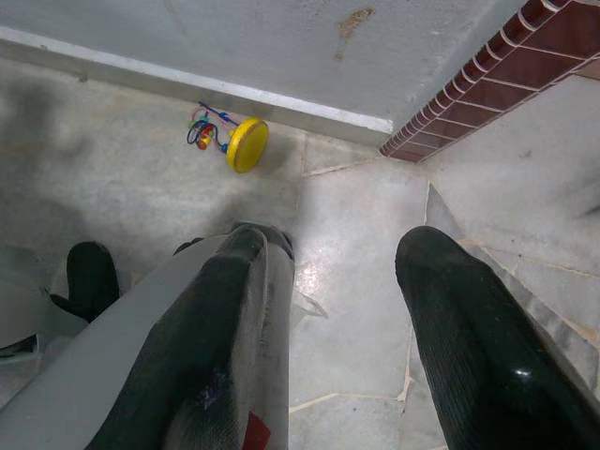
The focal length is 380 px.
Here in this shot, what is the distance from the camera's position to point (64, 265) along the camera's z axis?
0.62 metres

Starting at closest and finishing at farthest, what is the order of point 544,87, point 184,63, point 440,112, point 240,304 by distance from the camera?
1. point 240,304
2. point 544,87
3. point 440,112
4. point 184,63

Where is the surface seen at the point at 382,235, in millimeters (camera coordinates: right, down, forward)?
(137, 24, 641)

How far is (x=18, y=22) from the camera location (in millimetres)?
524

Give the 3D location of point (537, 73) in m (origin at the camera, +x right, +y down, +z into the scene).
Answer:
(0.194, -0.121, 0.310)

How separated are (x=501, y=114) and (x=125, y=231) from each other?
565mm

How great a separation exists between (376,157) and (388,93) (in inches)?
7.42

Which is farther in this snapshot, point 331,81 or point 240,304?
point 331,81

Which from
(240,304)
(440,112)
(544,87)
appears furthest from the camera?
(440,112)

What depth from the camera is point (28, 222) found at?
62.9cm

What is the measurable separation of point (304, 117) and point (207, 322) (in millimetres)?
545

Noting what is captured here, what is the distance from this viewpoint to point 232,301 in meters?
0.07

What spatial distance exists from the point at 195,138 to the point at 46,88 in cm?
26.6

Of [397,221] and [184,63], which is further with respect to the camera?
[397,221]

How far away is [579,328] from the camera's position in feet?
2.12

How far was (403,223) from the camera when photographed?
0.64 m

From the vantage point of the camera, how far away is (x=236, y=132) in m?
0.55

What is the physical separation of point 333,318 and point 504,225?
33.3cm

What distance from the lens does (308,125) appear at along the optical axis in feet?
1.99

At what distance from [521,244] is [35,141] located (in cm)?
84.2

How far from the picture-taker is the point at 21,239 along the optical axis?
2.059ft

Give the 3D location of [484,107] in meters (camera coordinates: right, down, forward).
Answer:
(0.184, -0.114, 0.379)

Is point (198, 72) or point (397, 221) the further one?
point (397, 221)
